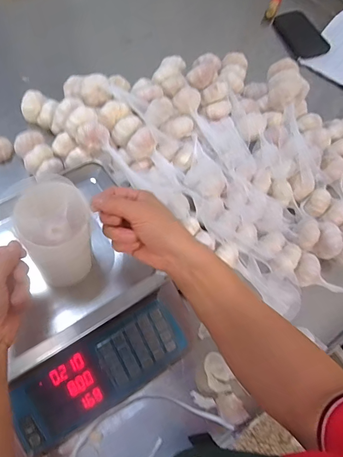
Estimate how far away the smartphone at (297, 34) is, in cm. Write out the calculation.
Opposite edges: (284, 12), (316, 57)
Physical size across the line of sight ≈ 14.0 cm
Apparent size = √((316 − 284)² + (57 − 12)²) = 55 px
Focal length ≈ 340 px
Distance = focal length × physical size ÷ apparent size = 340 × 14.0 ÷ 55 = 86.5 cm
